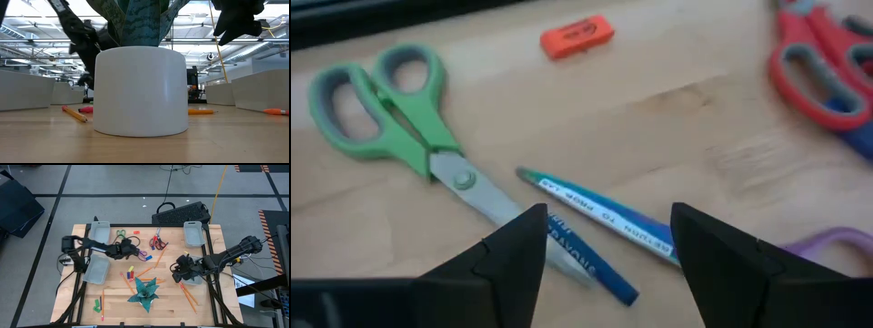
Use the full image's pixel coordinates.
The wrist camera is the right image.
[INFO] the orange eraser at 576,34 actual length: 4.9 centimeters.
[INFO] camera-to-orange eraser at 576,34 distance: 19.6 centimeters.
